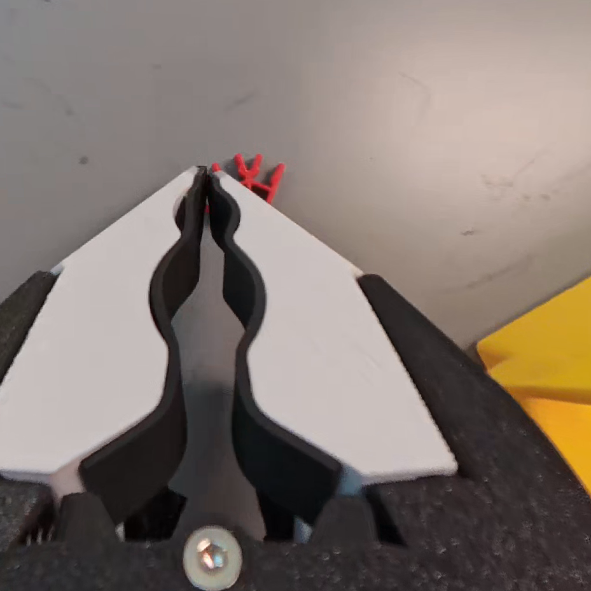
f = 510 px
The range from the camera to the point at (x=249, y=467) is 8.0 cm.
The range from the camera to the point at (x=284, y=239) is 10.7 cm.
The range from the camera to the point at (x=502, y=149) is 17.8 cm.
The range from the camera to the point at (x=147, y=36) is 15.0 cm.
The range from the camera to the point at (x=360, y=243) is 17.0 cm.
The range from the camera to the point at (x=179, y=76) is 15.3 cm.
